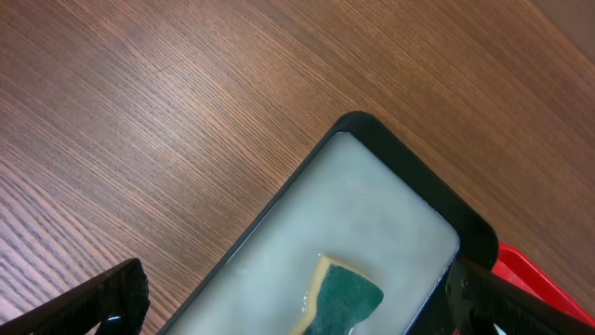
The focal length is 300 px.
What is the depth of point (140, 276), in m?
0.09
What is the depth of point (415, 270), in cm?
28.7
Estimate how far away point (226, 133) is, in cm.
27.2
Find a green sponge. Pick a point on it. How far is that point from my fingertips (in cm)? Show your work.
Where the fingertips would meet: pixel (295, 275), depth ≈ 9.5 cm
Green sponge: pixel (346, 297), depth ≈ 24.0 cm
Ahead = object depth - fingertip depth = 24.0 - 9.5 = 14.5 cm
Right of the fingertips ≈ 3.9 cm
Down from the fingertips ≈ 6.9 cm
Total distance = sqrt(ahead^2 + right^2 + down^2) = sqrt(14.5^2 + 3.9^2 + 6.9^2) = 16.5 cm
